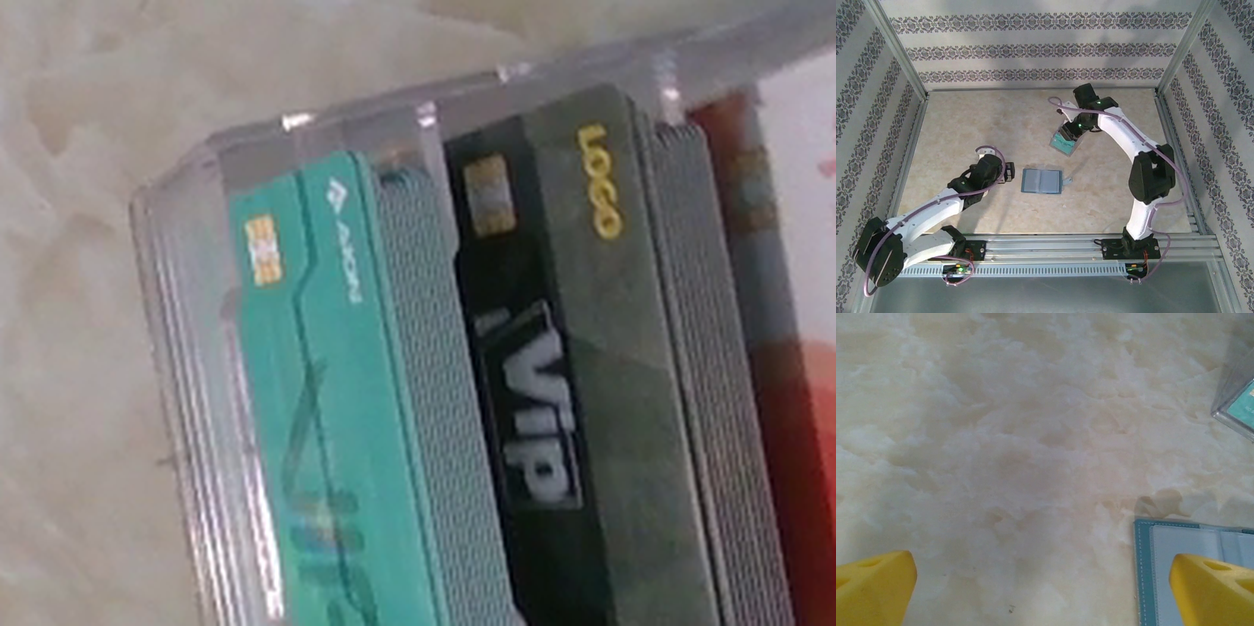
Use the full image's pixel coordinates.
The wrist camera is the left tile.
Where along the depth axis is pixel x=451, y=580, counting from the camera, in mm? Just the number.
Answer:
179
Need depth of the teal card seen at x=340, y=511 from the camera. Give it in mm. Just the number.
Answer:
190
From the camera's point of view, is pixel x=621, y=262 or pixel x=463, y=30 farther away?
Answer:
pixel x=463, y=30
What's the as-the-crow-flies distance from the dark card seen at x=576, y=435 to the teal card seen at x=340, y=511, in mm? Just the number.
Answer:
37
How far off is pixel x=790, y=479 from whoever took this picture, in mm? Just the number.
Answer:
178
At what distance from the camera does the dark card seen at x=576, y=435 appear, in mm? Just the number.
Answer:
184
